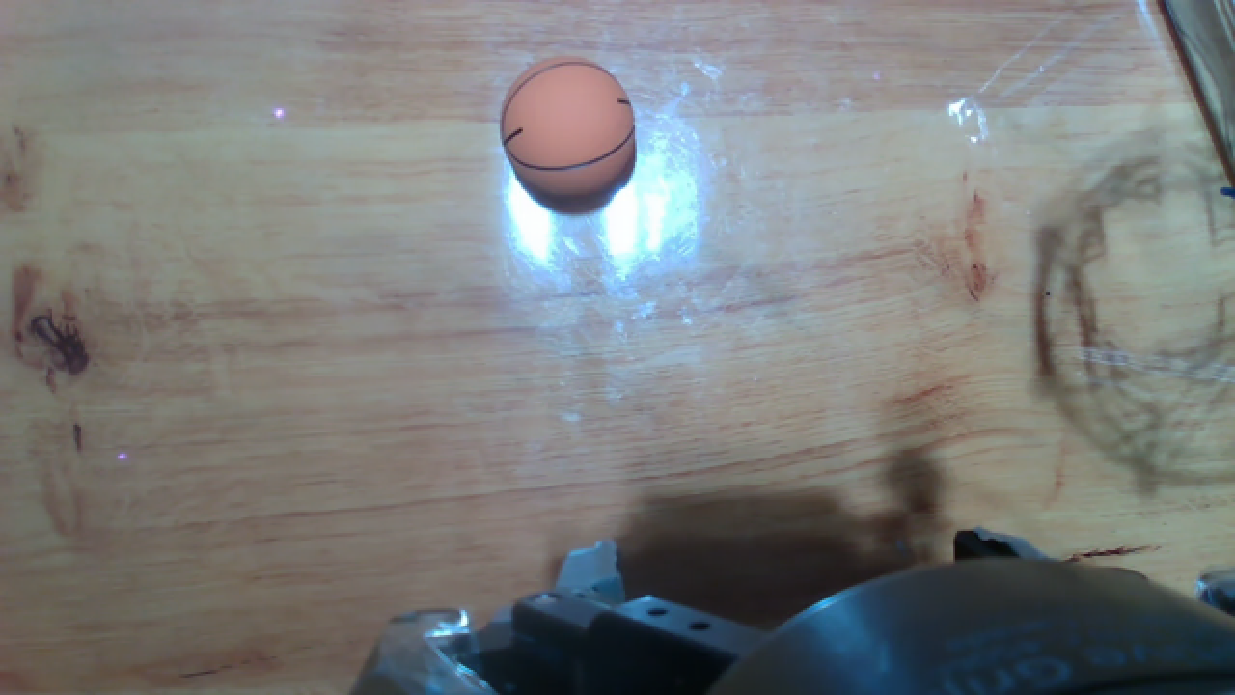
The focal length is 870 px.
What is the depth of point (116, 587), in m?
0.430
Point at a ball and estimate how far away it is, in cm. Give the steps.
Location: (568, 114)
Endpoints: (567, 58), (567, 195)
Apparent size = 195 - 58 = 137 px
True size: about 5.7 cm
Distance from the camera = focal length * true size / apparent size = 870 * 5.7 / 137 = 36.2 cm
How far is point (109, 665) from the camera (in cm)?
43.1
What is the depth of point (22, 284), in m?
0.425
